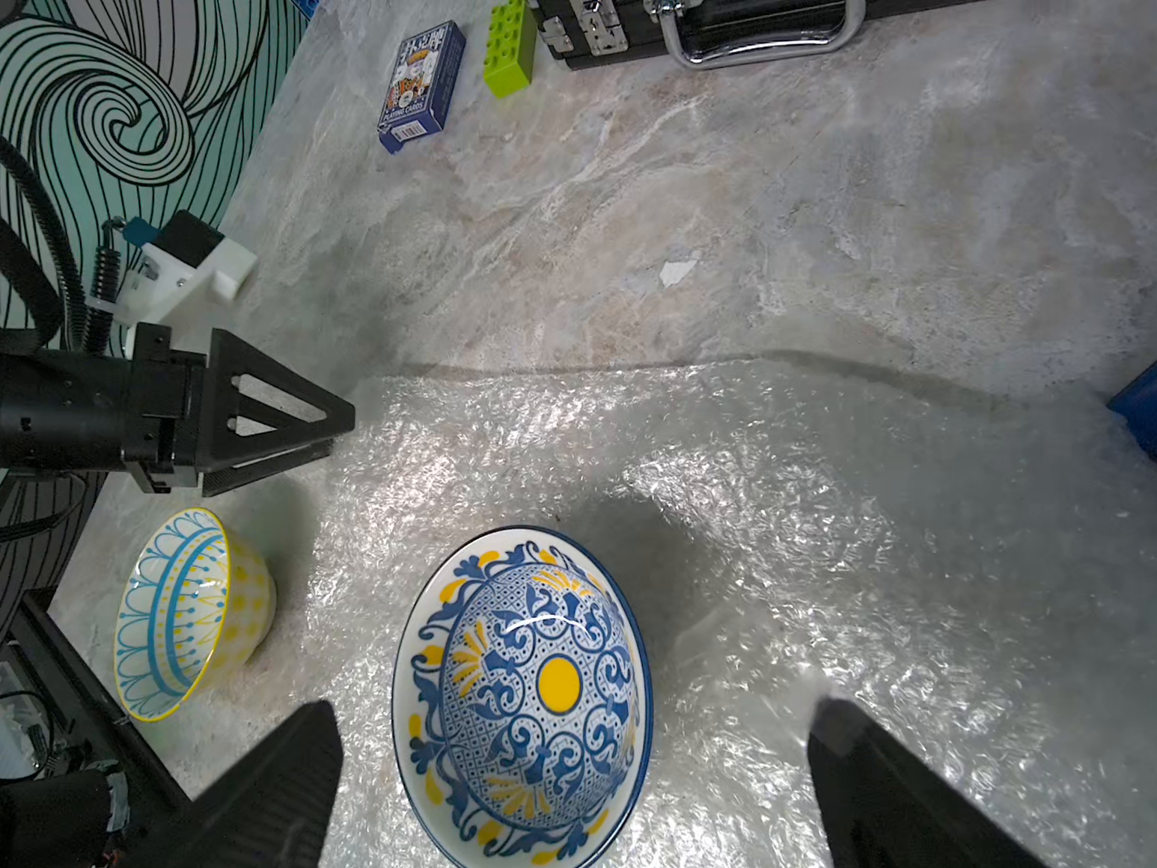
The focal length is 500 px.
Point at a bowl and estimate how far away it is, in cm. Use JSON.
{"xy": [198, 600], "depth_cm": 36.3}
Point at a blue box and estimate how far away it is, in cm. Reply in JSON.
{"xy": [428, 57], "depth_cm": 43.5}
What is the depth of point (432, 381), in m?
0.34
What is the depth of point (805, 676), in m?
0.21
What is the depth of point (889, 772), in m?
0.07
